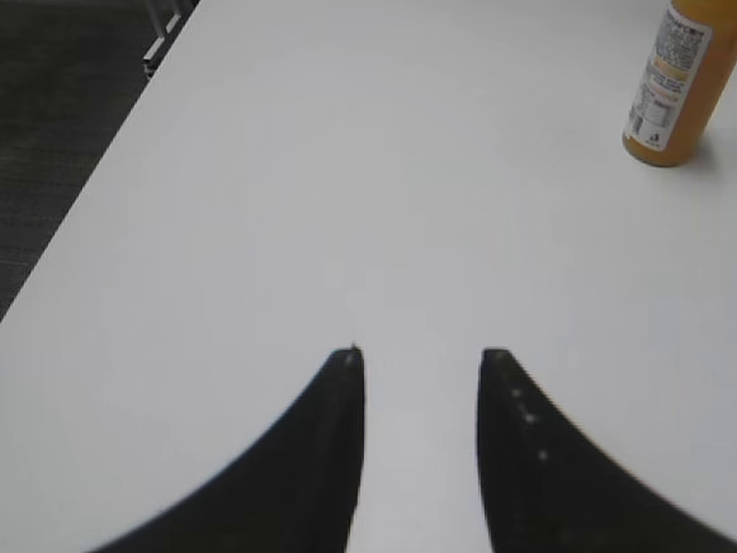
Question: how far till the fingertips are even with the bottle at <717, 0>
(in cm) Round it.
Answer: approx. 30 cm

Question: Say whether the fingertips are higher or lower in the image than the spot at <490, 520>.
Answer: higher

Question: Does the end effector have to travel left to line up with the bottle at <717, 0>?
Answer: no

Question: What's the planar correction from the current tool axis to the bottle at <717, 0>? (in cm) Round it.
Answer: right: 18 cm, up: 7 cm

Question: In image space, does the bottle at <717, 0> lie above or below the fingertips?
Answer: above

